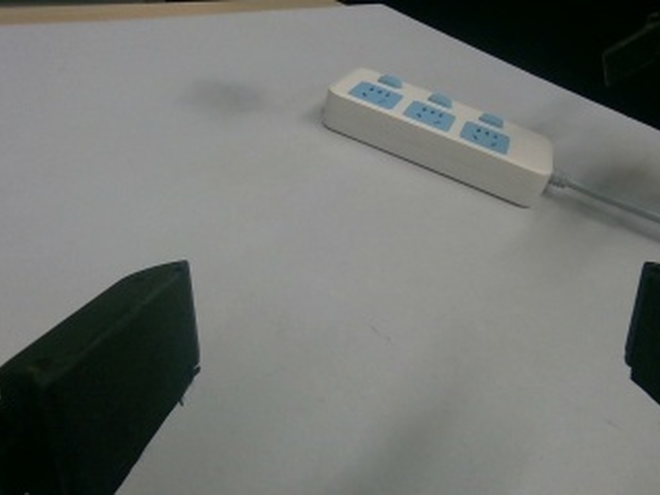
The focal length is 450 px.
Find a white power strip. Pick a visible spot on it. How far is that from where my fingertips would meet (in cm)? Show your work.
Where the fingertips would meet: pixel (409, 273), depth ≈ 11.2 cm
White power strip: pixel (394, 116), depth ≈ 30.6 cm
Forward = object depth − fingertip depth = 30.6 − 11.2 = 19.4 cm
Right of the fingertips ≈ 0.8 cm
Down from the fingertips ≈ -9.6 cm
Straight-line distance = √(forward² + right² + down²) = √(19.4² + 0.8² + (-9.6)²) = 21.7 cm
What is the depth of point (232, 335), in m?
0.181
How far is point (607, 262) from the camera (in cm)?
28.4
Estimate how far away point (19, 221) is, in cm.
19.9
